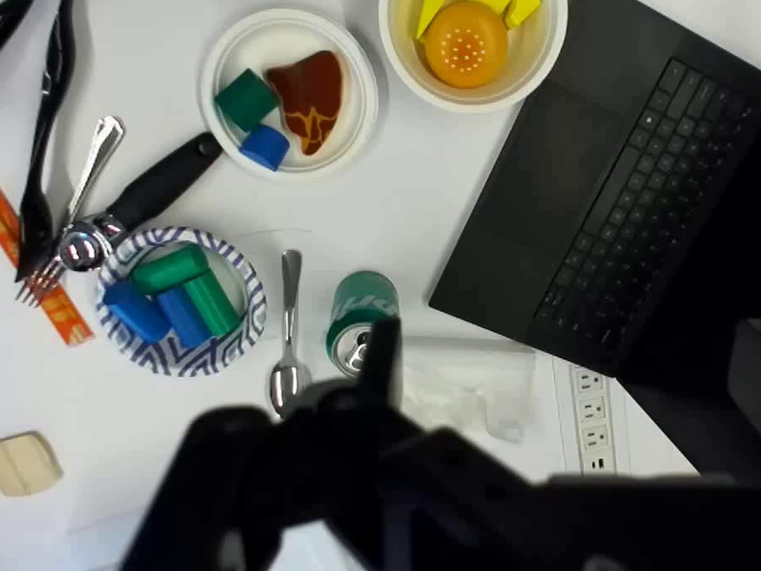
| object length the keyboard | 28.4 centimeters |
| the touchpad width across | 10.3 centimeters |
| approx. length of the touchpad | 14.9 centimeters |
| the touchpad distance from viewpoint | 58.4 centimeters |
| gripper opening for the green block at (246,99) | 4.2 centimeters |
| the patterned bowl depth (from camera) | 59.0 centimeters |
